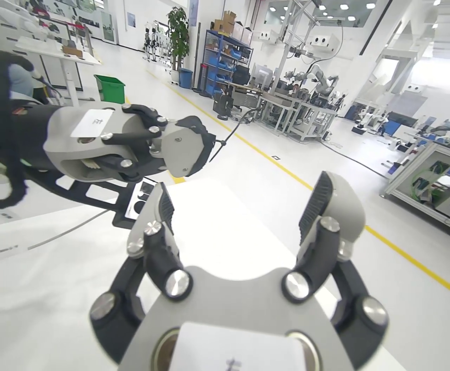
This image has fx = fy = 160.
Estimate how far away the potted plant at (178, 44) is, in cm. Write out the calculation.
Actual span ≈ 47.1 cm
Edges: (171, 45), (188, 44)
Span in the image = √((188 - 171)² + (45 - 44)²) = 17 px
Depth = focal length × actual span / span in the image = 160 × 47.1 / 17 = 443.3 cm
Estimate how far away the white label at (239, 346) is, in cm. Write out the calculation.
Actual span ≈ 3.5 cm
Edges: (175, 346), (301, 346)
Span in the image = 301 - 175 = 126 px
Depth = focal length × actual span / span in the image = 160 × 3.5 / 126 = 4.4 cm
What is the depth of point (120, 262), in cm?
28.0
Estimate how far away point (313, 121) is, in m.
3.49
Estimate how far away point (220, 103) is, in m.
3.61
